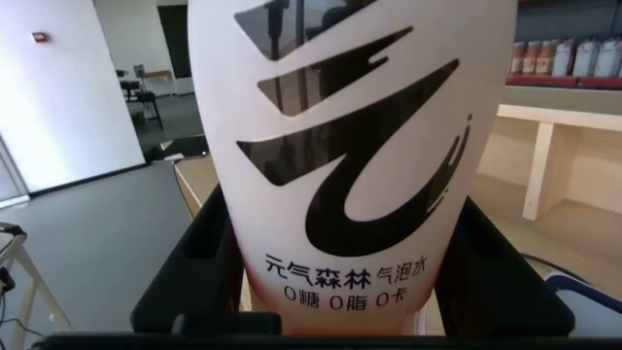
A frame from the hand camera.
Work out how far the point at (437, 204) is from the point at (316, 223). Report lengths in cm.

2.7cm.

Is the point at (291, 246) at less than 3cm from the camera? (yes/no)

No.

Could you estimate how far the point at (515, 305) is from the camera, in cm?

6.7cm.

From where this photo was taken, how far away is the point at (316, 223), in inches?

2.6in.

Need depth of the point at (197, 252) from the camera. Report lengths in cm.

8.5cm.

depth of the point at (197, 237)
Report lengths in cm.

8.8cm.

